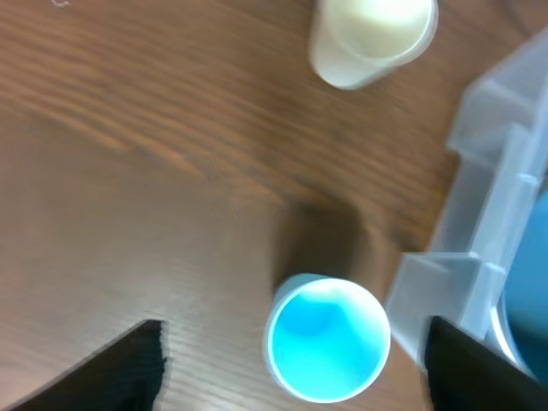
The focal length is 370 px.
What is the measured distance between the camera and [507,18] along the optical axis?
1.100ft

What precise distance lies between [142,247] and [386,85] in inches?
9.72

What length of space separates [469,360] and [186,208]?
0.256 meters

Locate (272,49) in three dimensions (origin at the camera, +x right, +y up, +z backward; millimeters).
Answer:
(-1, 131, -311)

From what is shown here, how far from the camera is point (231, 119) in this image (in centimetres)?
30.6

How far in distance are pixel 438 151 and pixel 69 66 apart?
31.5 centimetres

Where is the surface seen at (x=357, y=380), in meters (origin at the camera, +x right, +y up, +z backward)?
(0.054, -0.113, -0.236)

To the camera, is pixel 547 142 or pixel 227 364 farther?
pixel 227 364

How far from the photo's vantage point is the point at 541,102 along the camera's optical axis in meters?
0.200

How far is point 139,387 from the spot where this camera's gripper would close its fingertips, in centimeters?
3.6

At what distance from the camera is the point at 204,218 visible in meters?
0.303

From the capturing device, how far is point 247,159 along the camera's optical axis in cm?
30.7

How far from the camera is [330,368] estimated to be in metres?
0.260

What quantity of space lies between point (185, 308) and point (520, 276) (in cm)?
27.6

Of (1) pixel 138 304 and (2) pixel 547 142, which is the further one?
(1) pixel 138 304

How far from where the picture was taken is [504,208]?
7.65 inches

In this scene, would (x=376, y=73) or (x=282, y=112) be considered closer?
(x=376, y=73)

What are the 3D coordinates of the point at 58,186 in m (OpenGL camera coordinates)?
(-0.167, 0.015, -0.291)

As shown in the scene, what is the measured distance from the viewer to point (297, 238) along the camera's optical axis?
0.310 metres

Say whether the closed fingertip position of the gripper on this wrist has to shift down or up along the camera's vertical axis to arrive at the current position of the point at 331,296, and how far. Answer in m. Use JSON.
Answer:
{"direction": "down", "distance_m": 0.042}

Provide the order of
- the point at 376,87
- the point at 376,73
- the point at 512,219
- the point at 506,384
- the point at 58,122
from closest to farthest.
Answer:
the point at 506,384 < the point at 512,219 < the point at 376,73 < the point at 58,122 < the point at 376,87

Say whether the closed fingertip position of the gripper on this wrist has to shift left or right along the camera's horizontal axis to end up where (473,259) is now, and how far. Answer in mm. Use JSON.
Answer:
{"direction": "right", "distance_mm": 117}

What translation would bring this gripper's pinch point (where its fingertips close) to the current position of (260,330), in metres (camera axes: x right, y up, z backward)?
(-0.013, -0.069, -0.211)

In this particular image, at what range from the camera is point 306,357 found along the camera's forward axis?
276 mm

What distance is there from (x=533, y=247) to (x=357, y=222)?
5.79 inches

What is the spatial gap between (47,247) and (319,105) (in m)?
0.244

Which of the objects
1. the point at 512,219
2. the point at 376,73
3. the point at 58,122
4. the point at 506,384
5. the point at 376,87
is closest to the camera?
the point at 506,384
